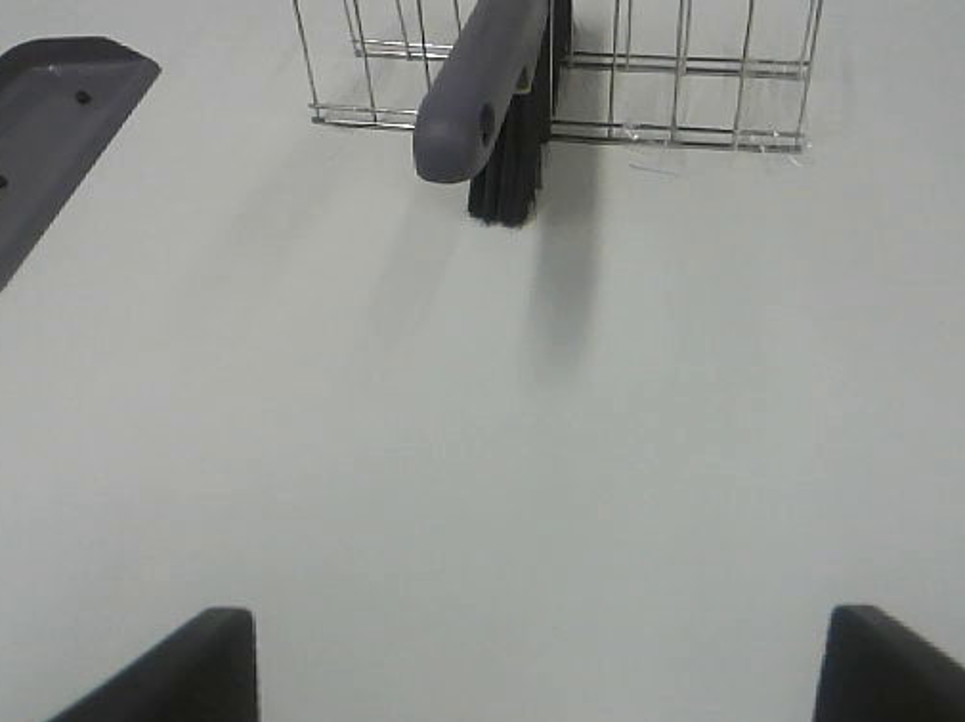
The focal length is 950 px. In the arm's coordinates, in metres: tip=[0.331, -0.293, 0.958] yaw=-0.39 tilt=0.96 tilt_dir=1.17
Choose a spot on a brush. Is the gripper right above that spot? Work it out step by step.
Brush: at (490, 86)
Going straight down, the gripper lands: below the image
Offset right in the image ~ -0.012 m
Offset up in the image ~ 0.283 m
Image right, in the arm's axes = (cos(yaw), sin(yaw)) = (cos(-0.39), sin(-0.39)) = (0.925, -0.380)
Image up, in the arm's axes = (-sin(yaw), cos(yaw)) = (0.380, 0.925)
Move = offset right * image right + offset up * image up = -0.012 * (0.925, -0.380) + 0.283 * (0.380, 0.925) = (0.096, 0.266) m
New position = tip + move = (0.331, -0.293) + (0.096, 0.266) = (0.427, -0.027) m
Length of the move = sqrt(0.096**2 + 0.266**2) = 0.283 m
Lined up (within 0.02 m)? 0.283 >= 0.02, so no
